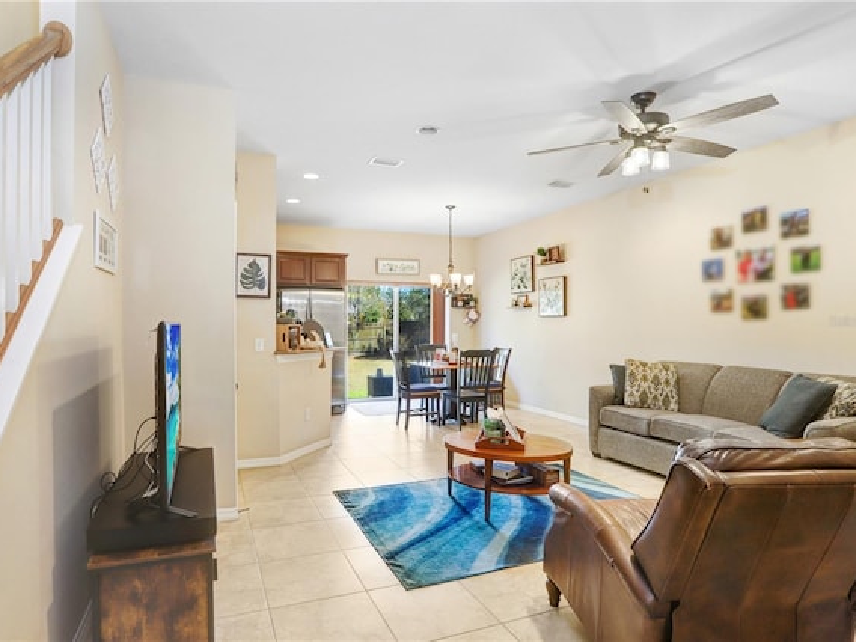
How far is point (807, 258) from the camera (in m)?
3.973
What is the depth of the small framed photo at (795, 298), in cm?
405.9
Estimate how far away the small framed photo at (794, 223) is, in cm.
404.7
